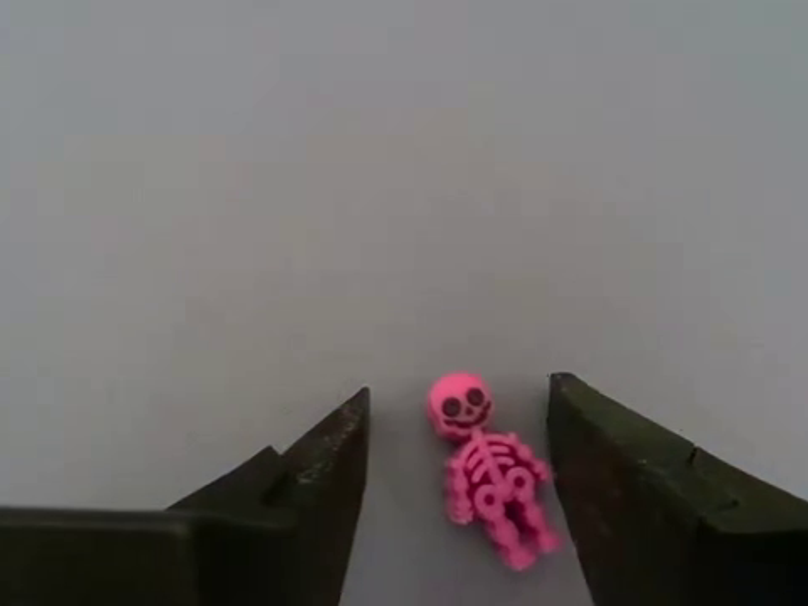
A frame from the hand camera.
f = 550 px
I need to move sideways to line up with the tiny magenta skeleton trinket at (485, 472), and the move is 0.007 metres to the right.
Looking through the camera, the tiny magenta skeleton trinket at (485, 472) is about 0.098 metres away.
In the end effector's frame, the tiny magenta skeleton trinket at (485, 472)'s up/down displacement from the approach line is 0.006 metres down.
